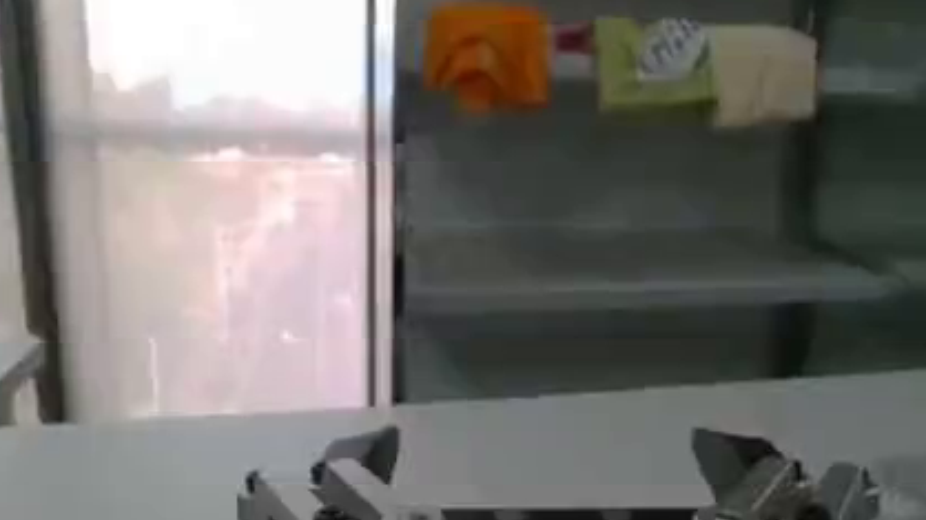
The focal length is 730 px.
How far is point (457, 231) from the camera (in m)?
1.499
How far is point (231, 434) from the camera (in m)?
0.523
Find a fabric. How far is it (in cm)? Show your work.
Pixel: (486, 52)
Edges: (426, 57), (548, 57)
Apparent size = 548 − 426 = 122 px
Actual size ≈ 17.9 cm
Depth = focal length × actual size / apparent size = 730 × 17.9 / 122 = 107.1 cm
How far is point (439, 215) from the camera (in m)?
1.487
